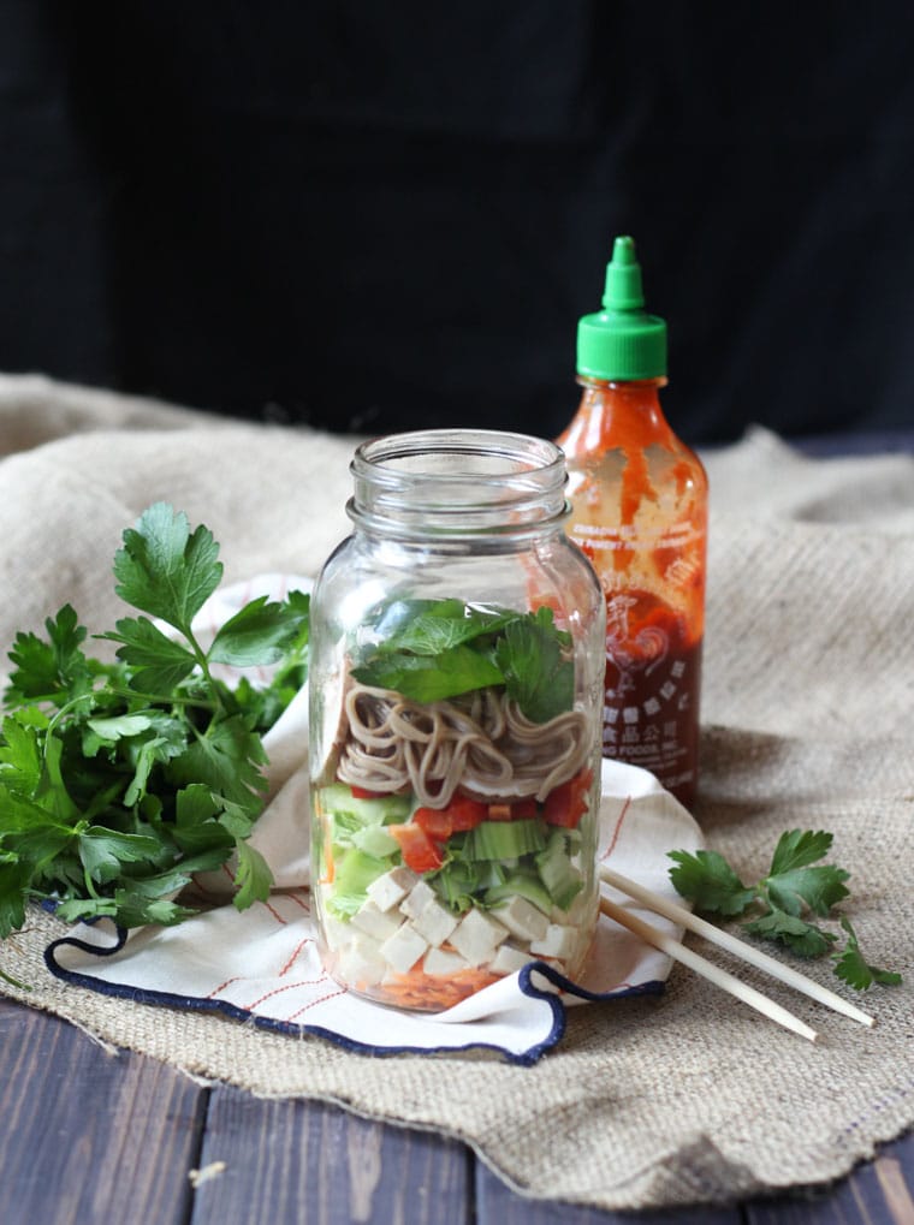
Which has more distance from the camera: the glass jar located at (456,719) or the sriracha bottle?
=> the sriracha bottle
Determine the distance from the sriracha bottle located at (641,530) to the glass jar located at (456,719).
=> 18.1 centimetres
Actual length of the sriracha bottle, please.
=> 21.2 centimetres
I'd like to know the distance between the wooden chopstick located at (734,946) and the white cloth napkin located at (285,927).
=> 15.7 centimetres
